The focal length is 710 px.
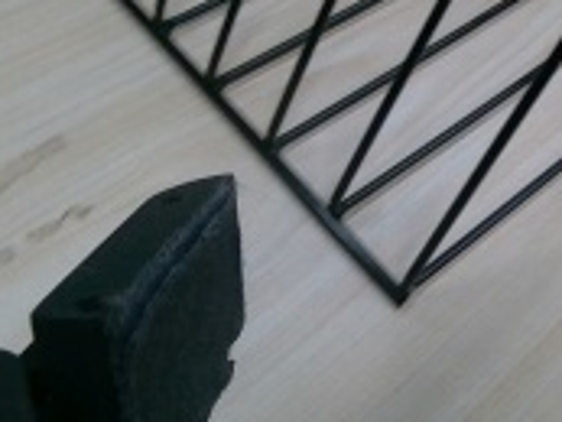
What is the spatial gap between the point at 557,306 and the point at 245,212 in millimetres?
99

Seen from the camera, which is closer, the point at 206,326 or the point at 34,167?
the point at 206,326

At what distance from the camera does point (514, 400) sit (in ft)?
0.620

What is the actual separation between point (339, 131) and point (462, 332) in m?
0.079

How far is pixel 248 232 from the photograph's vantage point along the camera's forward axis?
8.65 inches

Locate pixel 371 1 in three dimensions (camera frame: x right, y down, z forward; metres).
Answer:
(0.035, -0.079, 0.263)

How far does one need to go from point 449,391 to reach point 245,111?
0.113m

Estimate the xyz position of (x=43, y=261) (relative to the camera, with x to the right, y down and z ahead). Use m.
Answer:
(-0.065, 0.014, 0.219)

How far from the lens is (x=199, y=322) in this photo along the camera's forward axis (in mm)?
86

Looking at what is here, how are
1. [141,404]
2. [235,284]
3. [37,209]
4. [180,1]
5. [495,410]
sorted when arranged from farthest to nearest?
[180,1]
[37,209]
[495,410]
[235,284]
[141,404]

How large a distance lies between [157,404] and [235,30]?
20.3 cm

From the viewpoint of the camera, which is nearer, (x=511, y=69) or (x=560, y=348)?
(x=560, y=348)

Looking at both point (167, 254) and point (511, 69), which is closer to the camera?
point (167, 254)

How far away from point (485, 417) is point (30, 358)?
146 mm

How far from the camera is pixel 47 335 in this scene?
0.071 m

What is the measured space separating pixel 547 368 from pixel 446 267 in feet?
0.136

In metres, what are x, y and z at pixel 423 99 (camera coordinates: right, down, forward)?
(0.050, -0.039, 0.243)

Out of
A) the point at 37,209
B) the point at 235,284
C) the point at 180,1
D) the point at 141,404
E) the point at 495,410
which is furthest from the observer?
the point at 180,1

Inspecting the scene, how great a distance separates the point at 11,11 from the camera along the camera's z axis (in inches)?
10.57

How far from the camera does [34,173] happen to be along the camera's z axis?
0.767 ft

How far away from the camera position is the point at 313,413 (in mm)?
193

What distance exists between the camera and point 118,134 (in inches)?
9.42

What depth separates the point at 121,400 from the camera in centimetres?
7.1
